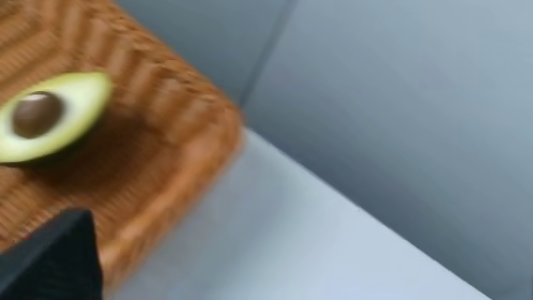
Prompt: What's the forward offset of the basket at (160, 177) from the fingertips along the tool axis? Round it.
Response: approximately 30 centimetres

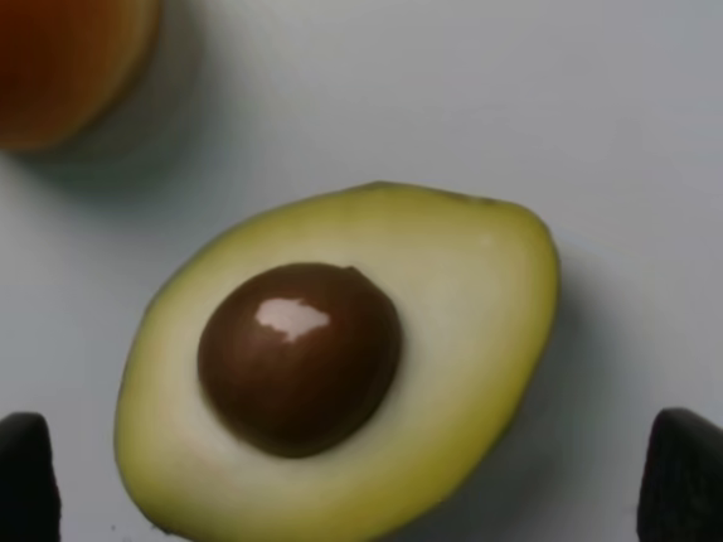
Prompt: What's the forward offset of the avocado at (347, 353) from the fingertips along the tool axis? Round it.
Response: approximately 2 centimetres

